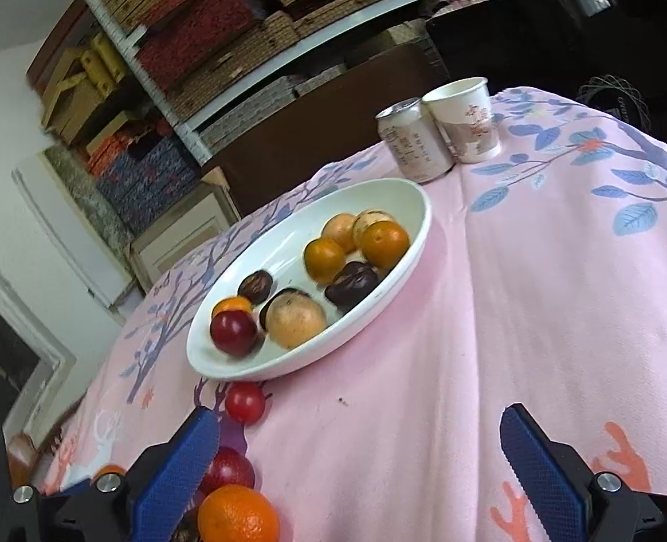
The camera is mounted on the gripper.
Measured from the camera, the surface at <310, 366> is 24.6 centimetres away.
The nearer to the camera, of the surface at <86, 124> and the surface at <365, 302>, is the surface at <365, 302>.
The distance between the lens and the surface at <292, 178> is 122.6 centimetres.
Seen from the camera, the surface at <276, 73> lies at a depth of 115.6 centimetres.
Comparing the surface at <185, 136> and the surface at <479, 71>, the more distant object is the surface at <185, 136>.
